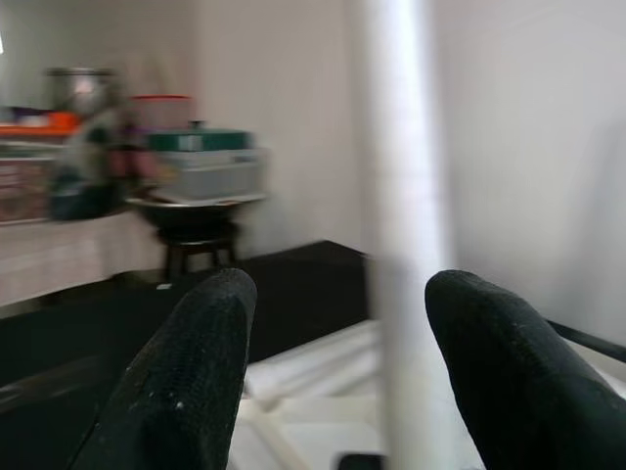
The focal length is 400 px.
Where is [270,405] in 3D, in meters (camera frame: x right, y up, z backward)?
(-0.052, -0.203, -0.465)

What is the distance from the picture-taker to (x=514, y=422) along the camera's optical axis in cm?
6.5

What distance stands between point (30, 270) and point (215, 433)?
1202 millimetres

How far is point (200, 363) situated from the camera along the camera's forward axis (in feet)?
0.211

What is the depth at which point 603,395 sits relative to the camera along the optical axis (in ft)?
0.186

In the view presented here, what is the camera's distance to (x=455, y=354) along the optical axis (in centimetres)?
8.3

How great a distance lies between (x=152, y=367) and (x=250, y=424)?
0.419 meters

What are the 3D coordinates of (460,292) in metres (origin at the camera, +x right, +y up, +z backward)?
(0.031, -0.013, -0.084)

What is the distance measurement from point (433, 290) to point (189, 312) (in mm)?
56

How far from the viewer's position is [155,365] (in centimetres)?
6.3

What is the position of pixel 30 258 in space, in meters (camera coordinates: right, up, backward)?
(-0.731, -0.068, -1.020)

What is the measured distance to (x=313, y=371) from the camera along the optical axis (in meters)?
0.548

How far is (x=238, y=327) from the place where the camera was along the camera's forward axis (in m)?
0.080

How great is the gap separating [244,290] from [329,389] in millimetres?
463

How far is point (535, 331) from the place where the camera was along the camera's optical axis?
0.067 m

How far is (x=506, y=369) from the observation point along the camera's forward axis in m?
0.067
